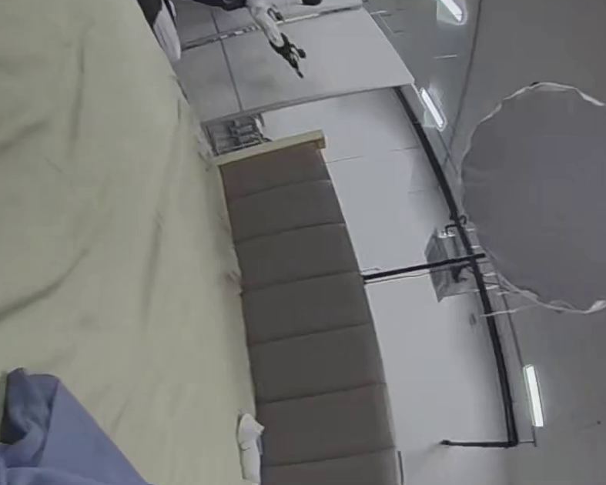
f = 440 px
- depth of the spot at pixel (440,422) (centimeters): 650.4
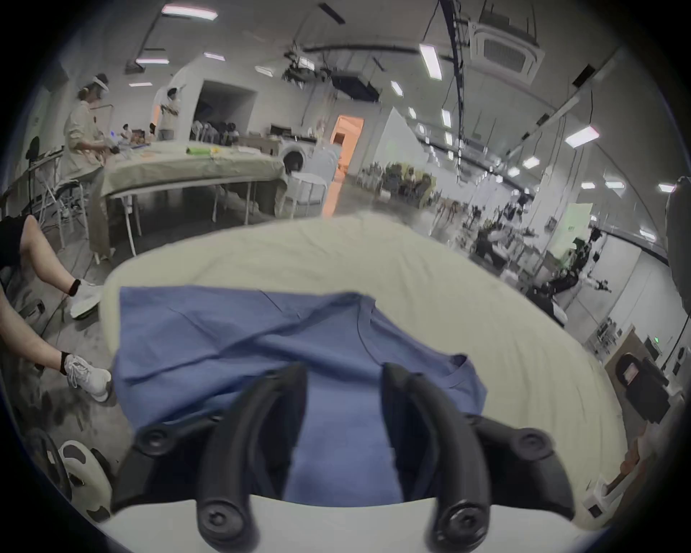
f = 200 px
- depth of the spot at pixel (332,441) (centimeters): 13.4
